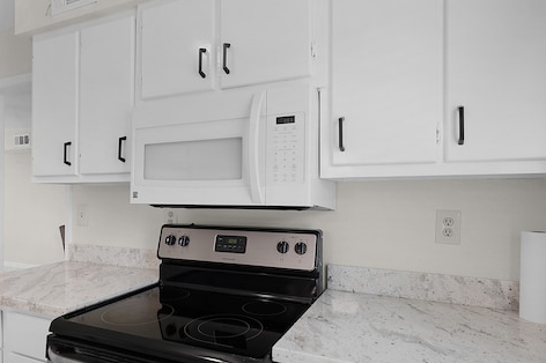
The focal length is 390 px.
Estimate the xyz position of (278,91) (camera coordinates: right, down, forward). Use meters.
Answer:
(0.02, -0.32, 1.40)

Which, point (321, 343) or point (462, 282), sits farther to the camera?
point (462, 282)

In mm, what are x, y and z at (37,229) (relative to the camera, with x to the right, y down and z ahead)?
(-3545, 723, 5595)

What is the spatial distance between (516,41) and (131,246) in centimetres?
191

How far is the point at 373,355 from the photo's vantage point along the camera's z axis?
100cm

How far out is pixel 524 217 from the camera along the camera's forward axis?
144cm

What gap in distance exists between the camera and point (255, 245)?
1.64 m

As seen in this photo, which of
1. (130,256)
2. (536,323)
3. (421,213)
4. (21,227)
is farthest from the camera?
(21,227)

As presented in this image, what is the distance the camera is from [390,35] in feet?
4.32

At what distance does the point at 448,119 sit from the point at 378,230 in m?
0.55

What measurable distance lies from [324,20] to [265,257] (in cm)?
94

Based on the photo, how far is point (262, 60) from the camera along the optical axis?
4.77 feet

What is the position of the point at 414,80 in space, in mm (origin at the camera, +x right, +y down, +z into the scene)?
(451, -324, 1287)

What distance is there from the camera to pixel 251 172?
1392mm

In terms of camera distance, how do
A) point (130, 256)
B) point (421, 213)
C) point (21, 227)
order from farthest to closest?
point (21, 227) → point (130, 256) → point (421, 213)

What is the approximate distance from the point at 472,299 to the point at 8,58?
3.11 metres

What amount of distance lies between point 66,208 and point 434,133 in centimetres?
207

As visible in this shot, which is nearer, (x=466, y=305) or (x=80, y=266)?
(x=466, y=305)

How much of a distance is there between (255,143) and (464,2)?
782 mm

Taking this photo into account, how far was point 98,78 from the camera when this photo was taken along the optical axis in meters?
1.78

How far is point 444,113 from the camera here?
1.26 m

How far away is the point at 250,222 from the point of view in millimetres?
1813

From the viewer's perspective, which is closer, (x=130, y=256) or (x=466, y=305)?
(x=466, y=305)
